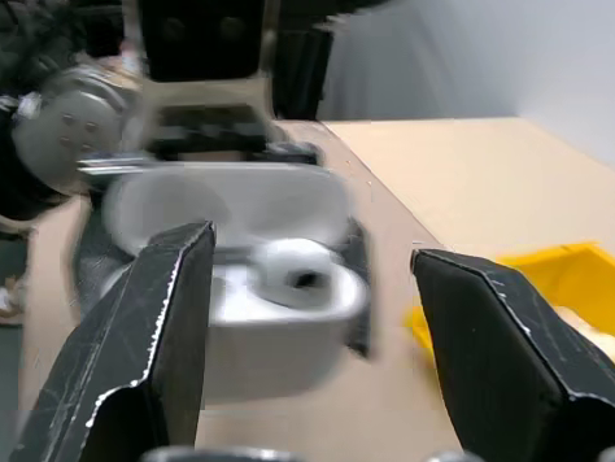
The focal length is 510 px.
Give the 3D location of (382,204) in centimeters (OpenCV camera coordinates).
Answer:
(8.3, -3.0, 57.5)

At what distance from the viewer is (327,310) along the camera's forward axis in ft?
0.35

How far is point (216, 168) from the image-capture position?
117mm

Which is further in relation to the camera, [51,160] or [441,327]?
[51,160]

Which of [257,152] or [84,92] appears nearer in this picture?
[257,152]

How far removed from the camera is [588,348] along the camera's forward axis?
0.07 m

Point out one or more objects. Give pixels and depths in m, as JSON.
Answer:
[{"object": "earbud", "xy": [291, 271], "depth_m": 0.107}]

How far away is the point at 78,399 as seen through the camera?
5.5 centimetres

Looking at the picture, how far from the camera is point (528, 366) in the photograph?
2.53 inches

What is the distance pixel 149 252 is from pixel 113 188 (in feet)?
0.18

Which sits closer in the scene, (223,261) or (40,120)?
(223,261)

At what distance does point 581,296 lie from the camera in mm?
435

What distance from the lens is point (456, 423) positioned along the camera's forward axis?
0.281 ft

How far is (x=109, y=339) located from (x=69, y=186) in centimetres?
23.1

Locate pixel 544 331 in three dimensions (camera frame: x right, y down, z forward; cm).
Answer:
(3.0, 1.3, 6.7)

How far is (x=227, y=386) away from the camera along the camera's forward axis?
0.12 metres

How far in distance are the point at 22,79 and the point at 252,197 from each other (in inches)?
7.77
